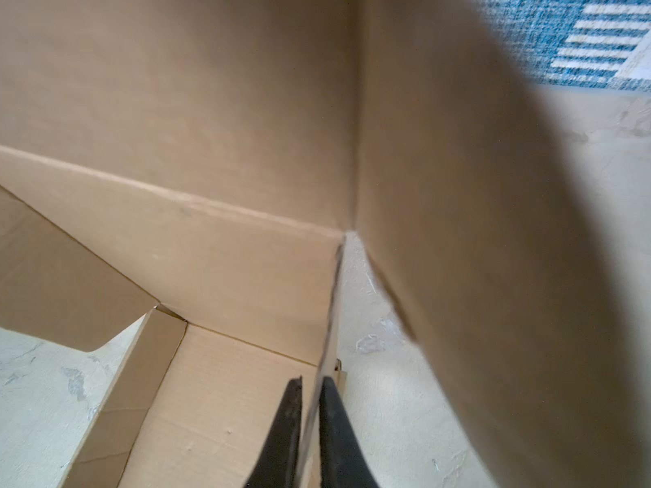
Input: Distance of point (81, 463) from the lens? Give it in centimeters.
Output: 17.2 centimeters
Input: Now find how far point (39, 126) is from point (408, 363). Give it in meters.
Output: 0.247 meters
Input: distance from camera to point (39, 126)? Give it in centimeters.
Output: 6.1 centimeters
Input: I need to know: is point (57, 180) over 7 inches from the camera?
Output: no
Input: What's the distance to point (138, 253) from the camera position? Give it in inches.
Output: 5.0 inches
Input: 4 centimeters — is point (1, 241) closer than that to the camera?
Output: no
